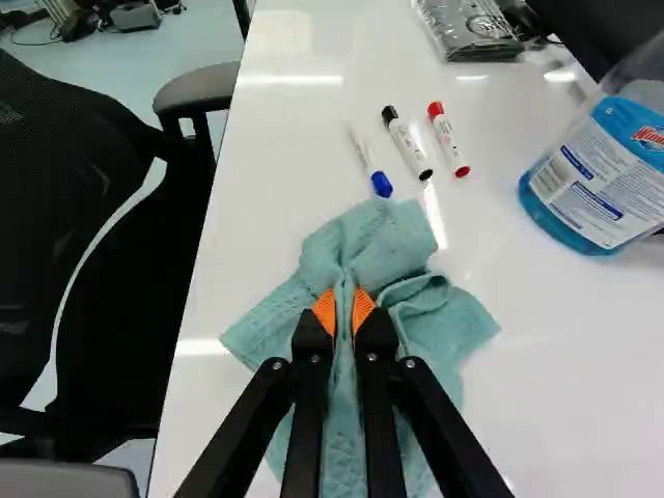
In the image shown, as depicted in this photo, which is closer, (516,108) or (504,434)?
(504,434)

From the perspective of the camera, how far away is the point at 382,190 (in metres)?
0.260

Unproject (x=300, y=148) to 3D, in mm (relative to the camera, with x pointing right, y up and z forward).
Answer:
(-51, 134, 301)

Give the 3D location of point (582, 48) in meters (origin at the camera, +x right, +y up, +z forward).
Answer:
(0.323, 0.285, 0.316)

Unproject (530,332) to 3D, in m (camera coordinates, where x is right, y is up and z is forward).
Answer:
(0.156, -0.060, 0.204)

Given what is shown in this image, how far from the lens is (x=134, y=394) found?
0.365 m

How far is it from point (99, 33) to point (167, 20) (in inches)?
24.23

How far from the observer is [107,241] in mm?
487

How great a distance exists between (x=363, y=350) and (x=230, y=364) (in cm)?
12.2

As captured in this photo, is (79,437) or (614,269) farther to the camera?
(79,437)

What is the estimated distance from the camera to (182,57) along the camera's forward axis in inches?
73.13

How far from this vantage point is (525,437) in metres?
0.171

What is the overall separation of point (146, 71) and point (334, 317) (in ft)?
8.487

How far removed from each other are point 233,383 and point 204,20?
3216 millimetres

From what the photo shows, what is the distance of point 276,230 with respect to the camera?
0.816 ft

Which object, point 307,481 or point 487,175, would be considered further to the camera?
point 487,175

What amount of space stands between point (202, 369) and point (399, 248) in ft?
0.579

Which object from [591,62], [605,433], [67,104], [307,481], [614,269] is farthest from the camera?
[67,104]

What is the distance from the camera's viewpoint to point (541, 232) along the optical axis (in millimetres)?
248

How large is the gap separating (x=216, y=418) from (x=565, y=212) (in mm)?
334

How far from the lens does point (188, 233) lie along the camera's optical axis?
0.496m

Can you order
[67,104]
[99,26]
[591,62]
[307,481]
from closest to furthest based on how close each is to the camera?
[307,481] < [591,62] < [67,104] < [99,26]

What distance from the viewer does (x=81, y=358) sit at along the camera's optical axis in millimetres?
368
